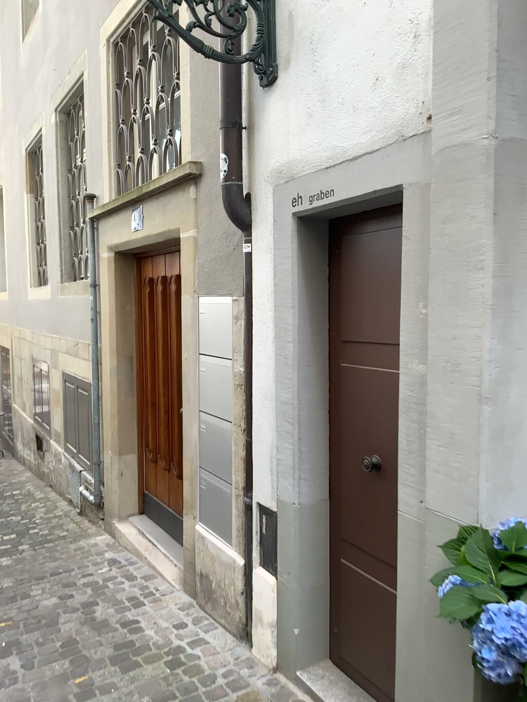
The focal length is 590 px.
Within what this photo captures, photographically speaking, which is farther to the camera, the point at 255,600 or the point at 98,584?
the point at 98,584

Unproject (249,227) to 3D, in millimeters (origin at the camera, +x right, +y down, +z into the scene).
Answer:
(-66, -544, 2633)

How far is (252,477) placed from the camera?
2.76 m

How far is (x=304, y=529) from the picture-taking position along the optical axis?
8.16 feet

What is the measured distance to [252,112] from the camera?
2.52 meters

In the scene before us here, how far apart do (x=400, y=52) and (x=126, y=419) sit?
11.7ft

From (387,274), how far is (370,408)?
20.4 inches

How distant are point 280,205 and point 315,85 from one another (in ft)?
1.55

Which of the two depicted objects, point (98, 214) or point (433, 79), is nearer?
point (433, 79)

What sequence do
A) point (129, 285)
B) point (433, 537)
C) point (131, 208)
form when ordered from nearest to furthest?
point (433, 537) < point (131, 208) < point (129, 285)

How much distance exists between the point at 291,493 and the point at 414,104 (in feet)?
5.08

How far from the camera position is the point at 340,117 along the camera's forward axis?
206cm

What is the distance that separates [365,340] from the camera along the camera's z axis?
2.27 metres

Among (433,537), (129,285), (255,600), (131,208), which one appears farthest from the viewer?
(129,285)

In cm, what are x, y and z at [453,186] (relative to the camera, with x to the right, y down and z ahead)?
(52, -45, 163)

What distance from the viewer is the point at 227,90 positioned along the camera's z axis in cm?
252

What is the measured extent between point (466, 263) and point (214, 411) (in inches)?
72.0

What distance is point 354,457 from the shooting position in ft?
7.79

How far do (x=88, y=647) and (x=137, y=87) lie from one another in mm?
3543

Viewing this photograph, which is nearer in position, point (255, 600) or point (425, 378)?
point (425, 378)

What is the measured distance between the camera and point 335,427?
2.50m

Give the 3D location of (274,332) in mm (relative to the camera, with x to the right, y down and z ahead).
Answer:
(42, -72, 2473)

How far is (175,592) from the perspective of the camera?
11.5 feet
